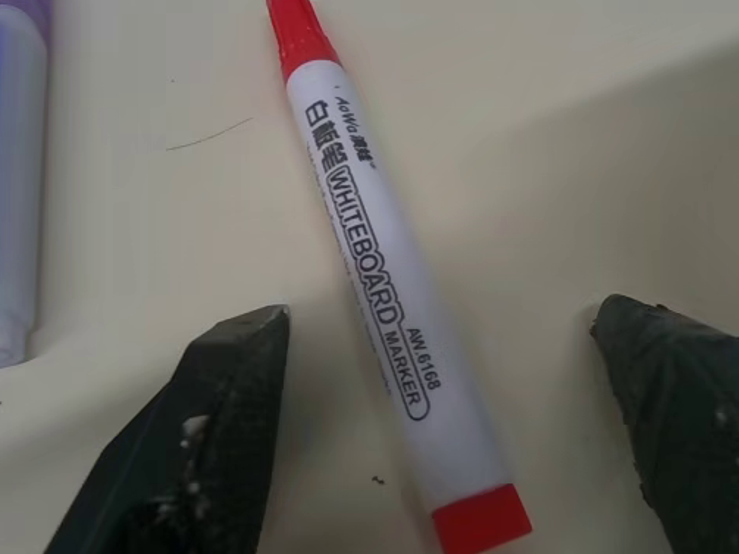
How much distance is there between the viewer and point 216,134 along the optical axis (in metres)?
0.131

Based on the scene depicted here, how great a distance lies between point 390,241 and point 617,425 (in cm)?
5.0

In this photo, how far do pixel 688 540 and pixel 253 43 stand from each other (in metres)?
0.136

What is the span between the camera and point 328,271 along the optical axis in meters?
0.114

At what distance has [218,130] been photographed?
5.17 inches

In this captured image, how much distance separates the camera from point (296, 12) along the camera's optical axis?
0.433 ft

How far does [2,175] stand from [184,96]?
4.5 centimetres

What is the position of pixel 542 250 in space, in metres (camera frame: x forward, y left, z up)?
(0.113, -0.034, 0.005)

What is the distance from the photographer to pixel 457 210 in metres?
0.119

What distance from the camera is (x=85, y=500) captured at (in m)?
0.065

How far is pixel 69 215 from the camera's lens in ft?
0.396

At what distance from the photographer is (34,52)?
128mm

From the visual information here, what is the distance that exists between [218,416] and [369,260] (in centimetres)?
3.8

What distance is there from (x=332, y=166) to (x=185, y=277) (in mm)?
35

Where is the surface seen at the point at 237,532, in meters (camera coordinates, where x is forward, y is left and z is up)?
(0.077, 0.017, -0.034)

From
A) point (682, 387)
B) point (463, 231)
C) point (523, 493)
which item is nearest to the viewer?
point (682, 387)

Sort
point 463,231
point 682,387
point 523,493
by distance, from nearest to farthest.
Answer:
point 682,387 < point 523,493 < point 463,231

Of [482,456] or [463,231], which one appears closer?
[482,456]

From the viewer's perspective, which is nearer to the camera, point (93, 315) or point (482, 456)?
point (482, 456)

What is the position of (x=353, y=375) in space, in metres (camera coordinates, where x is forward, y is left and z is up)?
(0.104, 0.003, -0.018)

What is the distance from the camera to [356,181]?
0.107 m

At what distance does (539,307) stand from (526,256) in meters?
0.011
